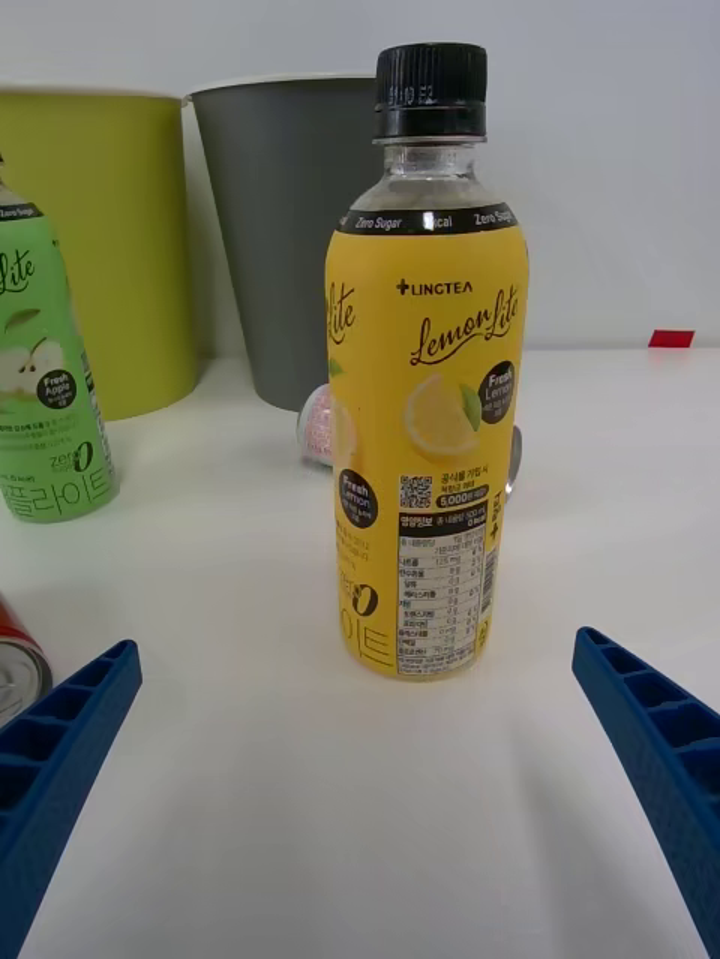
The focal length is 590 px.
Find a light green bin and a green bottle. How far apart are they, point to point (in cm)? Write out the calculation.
Light green bin: pixel (105, 241), depth ≈ 41.5 cm
Green bottle: pixel (45, 405), depth ≈ 31.3 cm
Offset across the image ≈ 13.0 cm
Depth offset = 41.5 − 31.3 = 10.2 cm
Total distance = √(offset across the image² + depth offset²) = √(13.0² + 10.2²) = 16.5 cm
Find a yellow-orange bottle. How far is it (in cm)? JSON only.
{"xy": [428, 433], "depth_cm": 17.7}
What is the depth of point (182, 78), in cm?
48.7
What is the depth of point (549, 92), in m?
0.50
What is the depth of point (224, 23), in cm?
46.9
